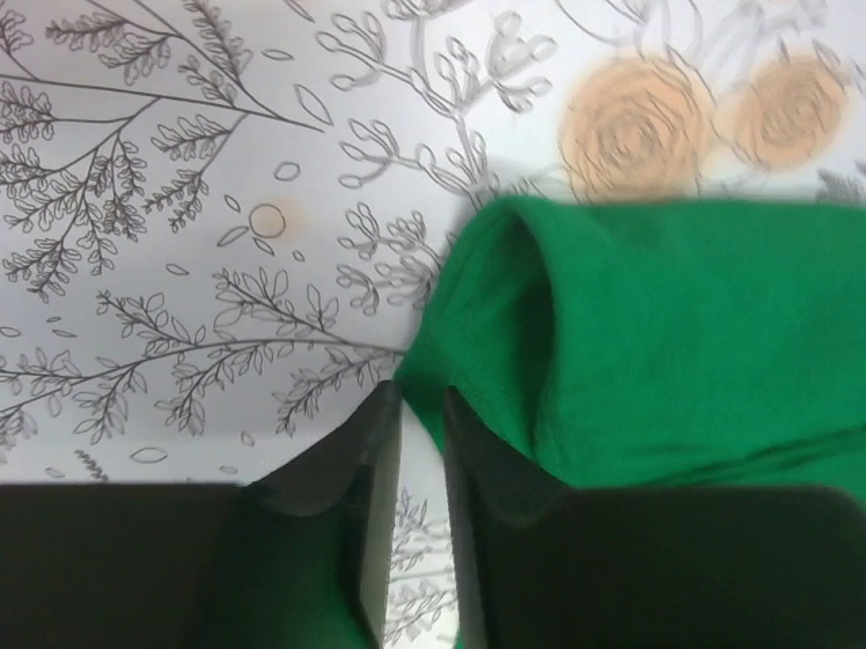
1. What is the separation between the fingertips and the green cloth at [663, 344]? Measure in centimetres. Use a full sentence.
Distance from the claw tips to the green cloth at [663, 344] is estimated at 6.5 centimetres.
